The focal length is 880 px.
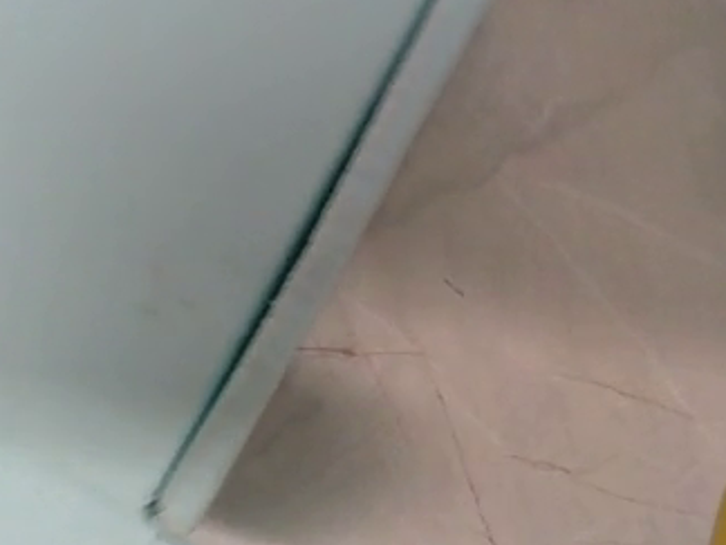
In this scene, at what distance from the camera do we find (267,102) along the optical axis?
128 mm

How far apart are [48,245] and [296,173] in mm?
41

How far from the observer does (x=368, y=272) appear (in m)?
0.170

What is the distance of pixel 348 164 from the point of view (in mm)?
129

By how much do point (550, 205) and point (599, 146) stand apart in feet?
0.046

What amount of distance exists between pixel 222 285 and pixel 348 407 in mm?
50

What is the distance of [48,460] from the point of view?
135 millimetres

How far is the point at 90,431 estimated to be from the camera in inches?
5.30

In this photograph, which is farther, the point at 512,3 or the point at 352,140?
the point at 512,3

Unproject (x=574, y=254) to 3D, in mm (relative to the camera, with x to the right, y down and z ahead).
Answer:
(39, -4, 167)

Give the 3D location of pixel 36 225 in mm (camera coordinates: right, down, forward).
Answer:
(-51, -7, 133)

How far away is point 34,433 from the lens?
0.444ft

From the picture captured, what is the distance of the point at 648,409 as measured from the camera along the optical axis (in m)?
0.167

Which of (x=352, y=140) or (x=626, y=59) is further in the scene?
(x=626, y=59)

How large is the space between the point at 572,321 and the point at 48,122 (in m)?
0.099

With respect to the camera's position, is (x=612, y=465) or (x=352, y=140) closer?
(x=352, y=140)

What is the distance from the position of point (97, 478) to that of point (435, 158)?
83 mm

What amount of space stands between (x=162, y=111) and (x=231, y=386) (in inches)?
1.68

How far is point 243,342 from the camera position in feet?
0.432

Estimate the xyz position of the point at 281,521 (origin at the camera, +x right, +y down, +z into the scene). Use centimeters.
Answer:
(-1.6, 4.8, 17.3)

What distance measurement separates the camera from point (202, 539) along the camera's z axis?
174 millimetres
